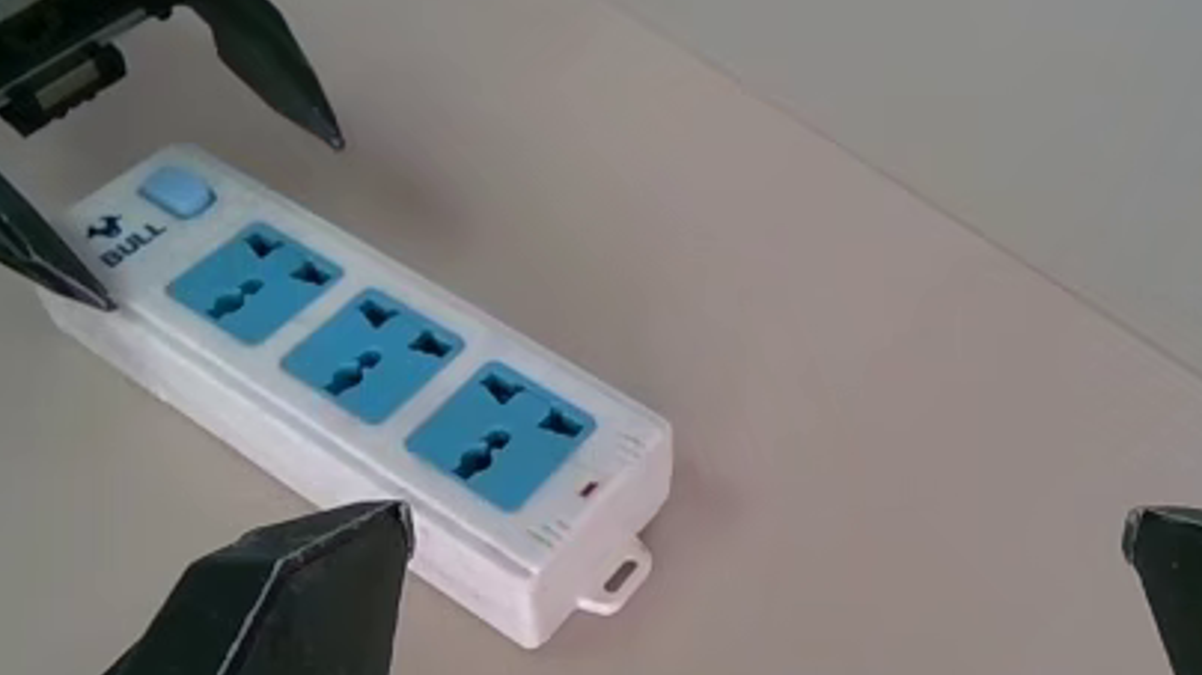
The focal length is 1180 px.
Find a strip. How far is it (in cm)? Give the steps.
Location: (352, 358)
Opposite edges: (71, 209), (647, 566)
Size in the image = √((647 − 71)² + (566 − 209)²) = 678 px
True size ≈ 17.8 cm
Distance from the camera = focal length × true size / size in the image = 1180 × 17.8 / 678 = 31.0 cm
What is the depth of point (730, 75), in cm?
43.2
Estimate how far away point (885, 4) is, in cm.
46.9
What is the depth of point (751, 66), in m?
0.44
